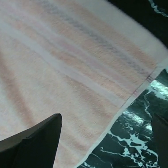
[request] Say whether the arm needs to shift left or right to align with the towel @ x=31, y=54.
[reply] left
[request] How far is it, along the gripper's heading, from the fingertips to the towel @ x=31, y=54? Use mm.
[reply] 102 mm
